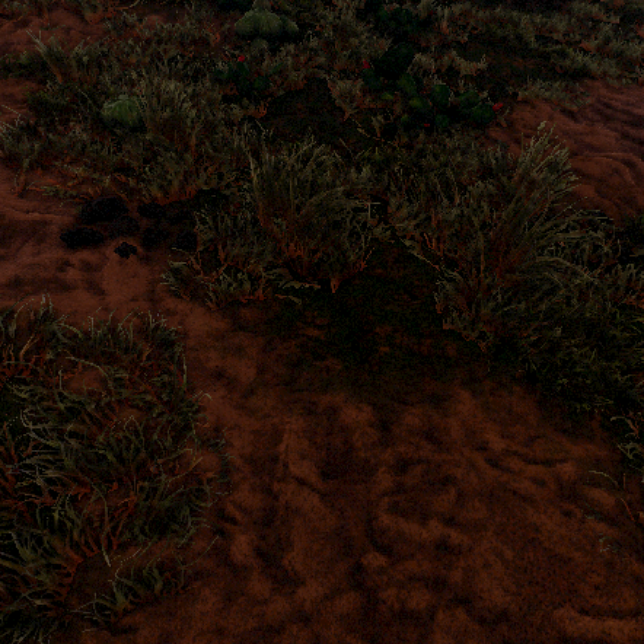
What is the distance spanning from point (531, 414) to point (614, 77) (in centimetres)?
421

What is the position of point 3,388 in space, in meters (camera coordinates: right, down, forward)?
(-1.12, 0.23, 1.78)

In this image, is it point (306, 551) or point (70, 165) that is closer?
point (306, 551)

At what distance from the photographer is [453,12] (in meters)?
5.20

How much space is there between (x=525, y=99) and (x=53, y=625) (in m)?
4.41

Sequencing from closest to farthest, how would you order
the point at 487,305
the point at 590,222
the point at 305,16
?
the point at 487,305 → the point at 590,222 → the point at 305,16

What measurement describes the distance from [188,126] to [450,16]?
13.8ft

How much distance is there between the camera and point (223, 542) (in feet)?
4.85

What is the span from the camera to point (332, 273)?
226cm

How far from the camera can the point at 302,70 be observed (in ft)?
12.1

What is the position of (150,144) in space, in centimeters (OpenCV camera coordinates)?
(-100, -105, 275)

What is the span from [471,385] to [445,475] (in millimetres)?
396

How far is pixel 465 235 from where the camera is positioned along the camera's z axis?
2491 mm

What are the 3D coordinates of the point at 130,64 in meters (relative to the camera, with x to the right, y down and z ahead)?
(-1.41, -1.91, 3.41)

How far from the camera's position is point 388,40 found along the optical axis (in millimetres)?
4314

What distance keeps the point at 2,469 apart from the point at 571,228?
283 cm

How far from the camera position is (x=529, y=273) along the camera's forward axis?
6.77ft

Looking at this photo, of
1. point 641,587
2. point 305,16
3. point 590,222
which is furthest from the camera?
point 305,16

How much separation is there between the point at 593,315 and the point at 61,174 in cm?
288

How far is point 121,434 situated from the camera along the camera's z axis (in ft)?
5.06

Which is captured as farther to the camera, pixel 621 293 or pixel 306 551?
pixel 621 293

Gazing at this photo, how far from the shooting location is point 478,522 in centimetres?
155

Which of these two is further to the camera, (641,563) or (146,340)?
(146,340)
